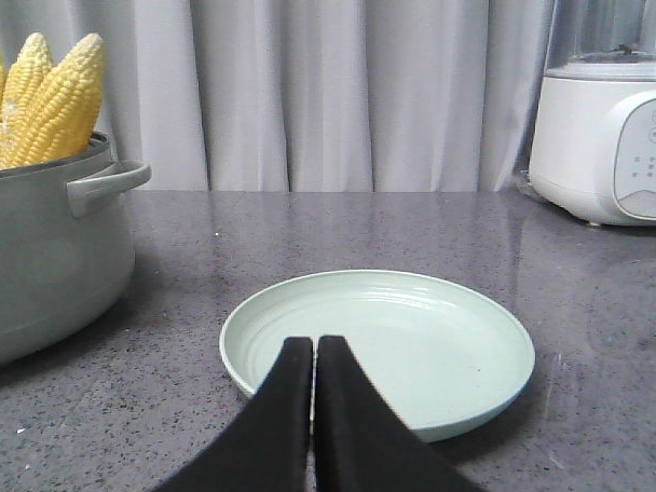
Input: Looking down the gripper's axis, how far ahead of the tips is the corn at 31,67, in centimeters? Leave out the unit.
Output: 37.1
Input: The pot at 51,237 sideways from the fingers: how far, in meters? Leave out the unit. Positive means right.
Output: -0.166
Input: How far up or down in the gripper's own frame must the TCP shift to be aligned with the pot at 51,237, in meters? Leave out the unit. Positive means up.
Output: -0.050
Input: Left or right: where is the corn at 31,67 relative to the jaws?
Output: left
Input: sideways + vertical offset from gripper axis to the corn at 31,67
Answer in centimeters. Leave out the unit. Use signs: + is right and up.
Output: [-23.0, 4.6]
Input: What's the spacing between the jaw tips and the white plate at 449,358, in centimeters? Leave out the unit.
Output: 25.4
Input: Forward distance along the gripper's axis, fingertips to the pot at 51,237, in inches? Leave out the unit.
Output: 8.8
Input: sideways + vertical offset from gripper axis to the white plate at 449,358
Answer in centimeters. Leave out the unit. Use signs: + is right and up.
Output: [9.1, -12.8]
